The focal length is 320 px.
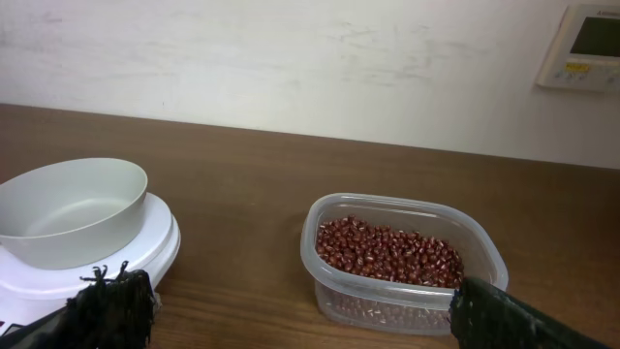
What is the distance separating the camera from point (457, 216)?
0.298 meters

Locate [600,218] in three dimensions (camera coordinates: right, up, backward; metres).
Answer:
(0.422, -0.064, -0.450)

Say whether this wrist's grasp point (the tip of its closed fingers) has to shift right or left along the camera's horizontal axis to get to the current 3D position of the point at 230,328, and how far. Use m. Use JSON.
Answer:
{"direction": "left", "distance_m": 0.064}

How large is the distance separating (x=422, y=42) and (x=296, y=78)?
0.225 meters

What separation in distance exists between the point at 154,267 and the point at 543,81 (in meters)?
0.642

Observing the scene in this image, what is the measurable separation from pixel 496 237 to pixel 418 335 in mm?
201

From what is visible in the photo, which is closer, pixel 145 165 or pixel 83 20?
pixel 145 165

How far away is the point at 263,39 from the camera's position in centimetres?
55.0

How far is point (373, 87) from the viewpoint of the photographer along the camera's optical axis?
572 mm

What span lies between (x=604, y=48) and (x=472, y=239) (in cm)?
46.4

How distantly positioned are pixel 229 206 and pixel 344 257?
19.6cm

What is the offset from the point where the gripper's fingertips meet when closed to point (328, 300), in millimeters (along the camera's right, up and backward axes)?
(18, -68, -163)

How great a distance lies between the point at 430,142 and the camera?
0.612m

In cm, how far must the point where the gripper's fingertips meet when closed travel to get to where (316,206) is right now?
20.2

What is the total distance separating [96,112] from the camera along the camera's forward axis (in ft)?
2.118

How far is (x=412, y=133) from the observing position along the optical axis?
1.987ft

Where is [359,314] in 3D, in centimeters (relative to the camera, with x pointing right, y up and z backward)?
(4.3, -11.5, -25.6)

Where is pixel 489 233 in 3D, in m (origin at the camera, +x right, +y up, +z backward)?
(0.234, -0.076, -0.401)

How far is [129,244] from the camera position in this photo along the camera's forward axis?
10.93 inches

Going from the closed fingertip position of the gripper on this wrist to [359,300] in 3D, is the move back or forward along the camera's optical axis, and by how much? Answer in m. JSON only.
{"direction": "forward", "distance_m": 0.150}

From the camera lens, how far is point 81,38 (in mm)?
581

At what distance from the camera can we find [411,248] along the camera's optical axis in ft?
0.976

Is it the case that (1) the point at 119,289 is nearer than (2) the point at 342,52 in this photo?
Yes

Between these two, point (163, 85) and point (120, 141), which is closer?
point (120, 141)

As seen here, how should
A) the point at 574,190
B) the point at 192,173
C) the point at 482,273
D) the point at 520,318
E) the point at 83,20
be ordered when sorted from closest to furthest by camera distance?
the point at 520,318
the point at 482,273
the point at 192,173
the point at 574,190
the point at 83,20

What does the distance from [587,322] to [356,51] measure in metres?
0.468

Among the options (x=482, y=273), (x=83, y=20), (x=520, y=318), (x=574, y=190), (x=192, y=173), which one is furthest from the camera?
(x=83, y=20)
